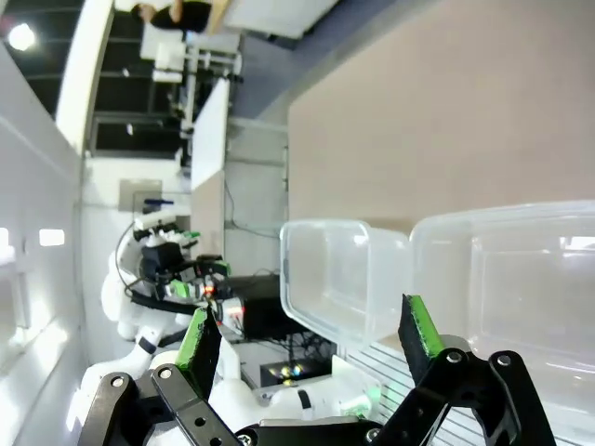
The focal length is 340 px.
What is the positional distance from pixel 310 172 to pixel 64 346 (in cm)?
415.4

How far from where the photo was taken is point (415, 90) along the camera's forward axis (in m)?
0.516

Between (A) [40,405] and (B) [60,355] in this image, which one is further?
(B) [60,355]

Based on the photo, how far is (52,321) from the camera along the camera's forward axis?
307.7 centimetres

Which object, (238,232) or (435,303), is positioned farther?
(238,232)

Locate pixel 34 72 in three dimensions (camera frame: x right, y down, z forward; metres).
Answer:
(-3.758, -2.239, 3.364)

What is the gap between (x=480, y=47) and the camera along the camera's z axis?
0.386 meters

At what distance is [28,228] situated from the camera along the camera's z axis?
2.630 metres

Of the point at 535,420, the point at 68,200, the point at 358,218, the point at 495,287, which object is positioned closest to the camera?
the point at 535,420

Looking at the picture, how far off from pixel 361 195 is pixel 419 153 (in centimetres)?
17.4

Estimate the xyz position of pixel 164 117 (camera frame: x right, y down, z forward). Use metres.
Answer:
(-1.897, -1.589, 4.351)

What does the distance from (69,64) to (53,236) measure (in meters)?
2.473

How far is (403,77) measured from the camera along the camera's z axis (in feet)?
1.771

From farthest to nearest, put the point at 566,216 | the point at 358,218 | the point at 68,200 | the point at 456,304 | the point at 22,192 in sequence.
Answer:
the point at 68,200 > the point at 22,192 > the point at 358,218 > the point at 456,304 > the point at 566,216

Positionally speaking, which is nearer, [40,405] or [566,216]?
[566,216]

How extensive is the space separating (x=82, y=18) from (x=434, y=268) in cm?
557.3

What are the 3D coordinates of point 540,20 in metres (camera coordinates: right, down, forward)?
(0.310, -0.267, 0.287)

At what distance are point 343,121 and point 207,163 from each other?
1568 mm

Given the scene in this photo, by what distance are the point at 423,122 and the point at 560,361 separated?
0.409 m

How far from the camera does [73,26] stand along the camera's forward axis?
3511 mm

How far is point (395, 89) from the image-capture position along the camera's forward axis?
0.560 m

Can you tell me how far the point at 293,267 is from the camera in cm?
94.6

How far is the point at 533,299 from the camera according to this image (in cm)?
33.4
